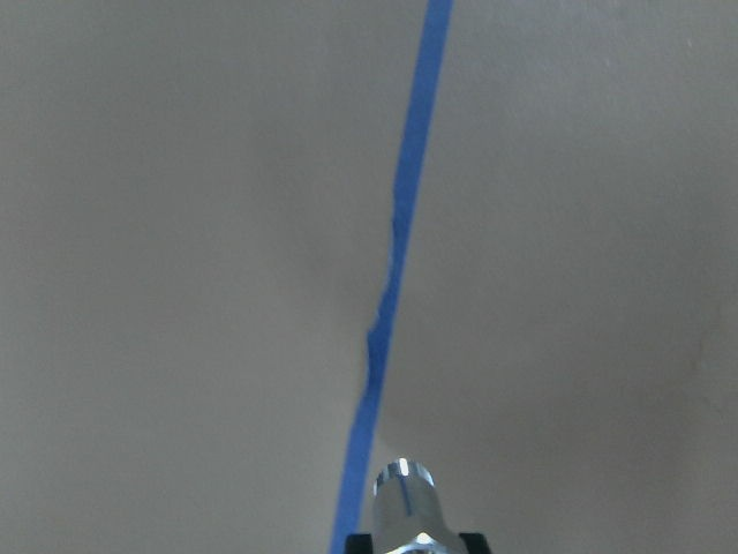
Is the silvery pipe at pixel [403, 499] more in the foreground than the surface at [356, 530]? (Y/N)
Y.

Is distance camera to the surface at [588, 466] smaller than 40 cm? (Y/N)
Y.

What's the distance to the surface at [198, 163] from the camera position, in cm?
Around 22.6 cm.

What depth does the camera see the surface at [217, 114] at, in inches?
Around 8.9 in.

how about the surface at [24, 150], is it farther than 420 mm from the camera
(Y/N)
N.

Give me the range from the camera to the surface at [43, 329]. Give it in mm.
Around 237 mm.

